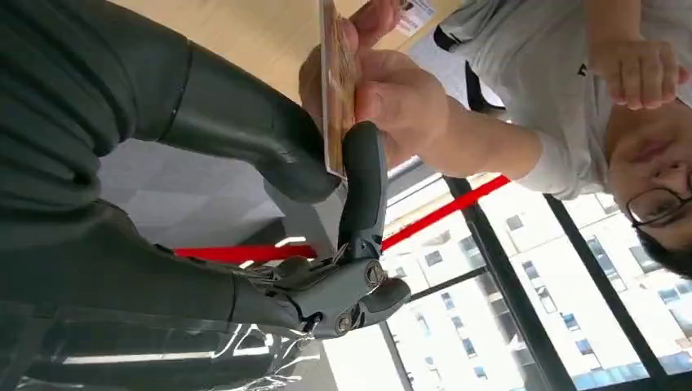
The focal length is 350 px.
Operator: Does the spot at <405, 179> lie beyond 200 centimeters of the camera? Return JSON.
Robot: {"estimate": true}
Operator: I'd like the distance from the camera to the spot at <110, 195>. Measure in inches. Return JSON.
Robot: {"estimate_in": 80.5}
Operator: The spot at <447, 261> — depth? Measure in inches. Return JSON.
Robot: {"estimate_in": 147.5}
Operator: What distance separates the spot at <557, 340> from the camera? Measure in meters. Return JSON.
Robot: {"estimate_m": 2.930}
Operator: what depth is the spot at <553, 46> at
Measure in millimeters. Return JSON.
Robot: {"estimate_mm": 673}
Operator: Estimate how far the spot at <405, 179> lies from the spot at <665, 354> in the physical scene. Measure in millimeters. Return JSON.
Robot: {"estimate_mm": 2406}
